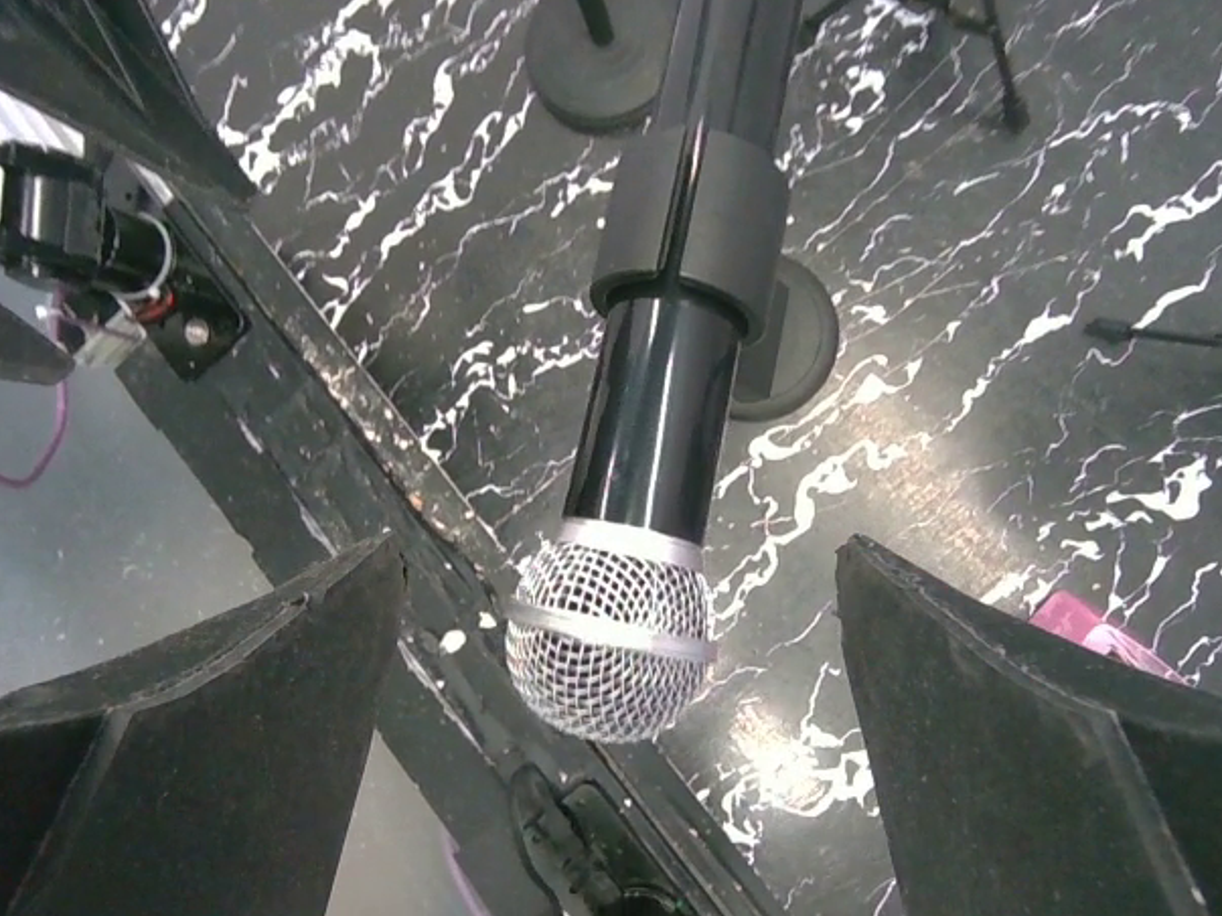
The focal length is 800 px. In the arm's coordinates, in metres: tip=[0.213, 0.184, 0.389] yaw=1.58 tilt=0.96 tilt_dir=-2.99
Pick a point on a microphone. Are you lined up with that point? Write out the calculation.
Microphone: at (608, 617)
Where the gripper would land if it went straight down: (642, 547)
Error right in the image ~ -0.005 m
Error up in the image ~ -0.015 m
Image right, in the arm's axes = (cos(yaw), sin(yaw)) = (cos(1.58), sin(1.58)) = (-0.009, 1.000)
Image up, in the arm's axes = (-sin(yaw), cos(yaw)) = (-1.000, -0.009)
Move = error right * image right + error up * image up = -0.005 * (-0.009, 1.000) + (-0.015) * (-1.000, -0.009) = (0.015, -0.005) m
Goal = tip + move = (0.213, 0.184) + (0.015, -0.005) = (0.228, 0.179) m
Length of the move = sqrt(0.015**2 + (-0.005)**2) = 0.016 m
Lined up (within 0.02 m)? 0.016 < 0.02, so yes
